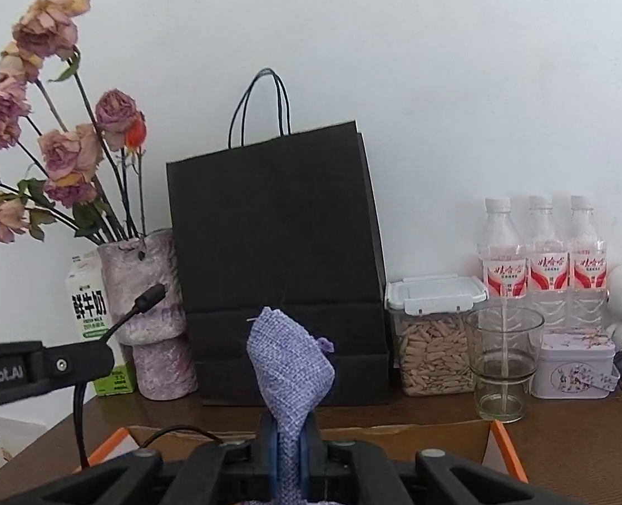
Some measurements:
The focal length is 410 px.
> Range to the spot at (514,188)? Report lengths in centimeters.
Maybe 51.2 cm.
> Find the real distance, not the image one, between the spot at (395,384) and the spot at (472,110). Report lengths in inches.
About 15.0 in apart.
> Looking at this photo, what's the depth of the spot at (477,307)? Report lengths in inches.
The depth is 17.3 in.
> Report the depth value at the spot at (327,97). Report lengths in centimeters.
Close to 55.3 cm.
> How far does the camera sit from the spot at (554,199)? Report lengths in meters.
About 0.497 m from the camera.
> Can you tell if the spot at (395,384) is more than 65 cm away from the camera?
No.
